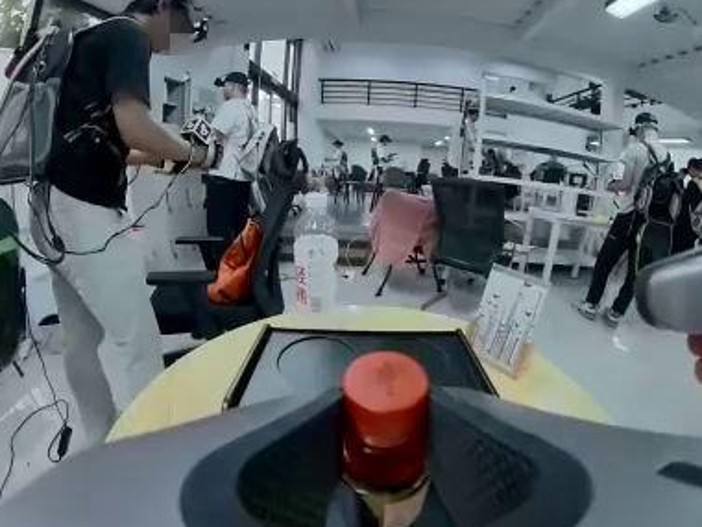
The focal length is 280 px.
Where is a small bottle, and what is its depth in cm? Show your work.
Position in the image: (314, 246)
Edge pixels: (315, 193), (315, 313)
Size in pixels = 313 - 193 = 120 px
True size ≈ 17.0 cm
Depth = focal length × true size / size in pixels = 280 × 17.0 / 120 = 39.7 cm
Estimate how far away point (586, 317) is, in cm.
213.6
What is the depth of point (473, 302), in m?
2.24
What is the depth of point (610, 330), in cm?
194.7
